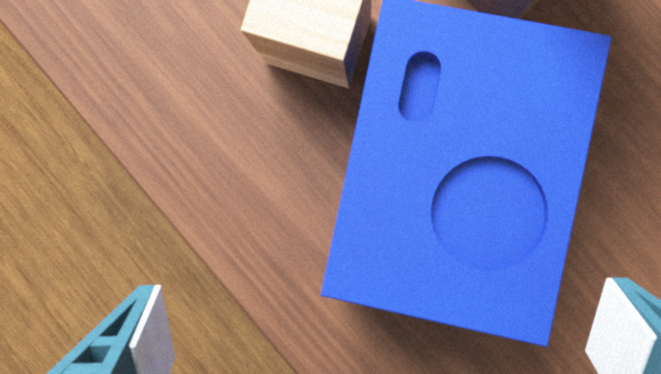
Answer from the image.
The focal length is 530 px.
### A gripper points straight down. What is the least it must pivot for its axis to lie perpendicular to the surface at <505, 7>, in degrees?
90

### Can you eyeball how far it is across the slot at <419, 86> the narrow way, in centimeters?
1.1

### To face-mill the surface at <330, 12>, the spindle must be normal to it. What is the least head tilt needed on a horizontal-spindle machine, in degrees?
90

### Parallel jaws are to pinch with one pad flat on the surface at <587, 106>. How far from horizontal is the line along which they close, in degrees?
90

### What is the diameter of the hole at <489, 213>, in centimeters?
3.6

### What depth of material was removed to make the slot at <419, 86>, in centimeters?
0.6

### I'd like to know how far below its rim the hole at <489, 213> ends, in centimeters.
0.4

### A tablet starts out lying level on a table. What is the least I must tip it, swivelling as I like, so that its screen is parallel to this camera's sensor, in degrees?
5

